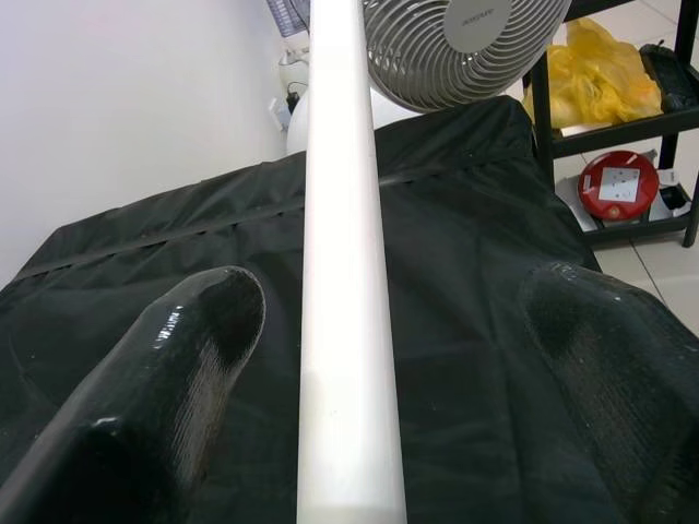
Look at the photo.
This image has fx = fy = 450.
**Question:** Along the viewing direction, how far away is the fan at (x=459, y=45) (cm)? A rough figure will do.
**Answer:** Roughly 46 centimetres.

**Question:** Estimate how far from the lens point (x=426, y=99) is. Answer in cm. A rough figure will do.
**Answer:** Roughly 54 centimetres.

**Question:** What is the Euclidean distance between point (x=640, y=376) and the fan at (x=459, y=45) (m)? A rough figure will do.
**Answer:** Roughly 0.47 metres.

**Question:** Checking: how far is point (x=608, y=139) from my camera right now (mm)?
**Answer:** Roughly 887 millimetres.

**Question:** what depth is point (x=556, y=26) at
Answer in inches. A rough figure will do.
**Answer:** Roughly 20 inches.

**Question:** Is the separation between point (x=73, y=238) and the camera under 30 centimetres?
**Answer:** No.

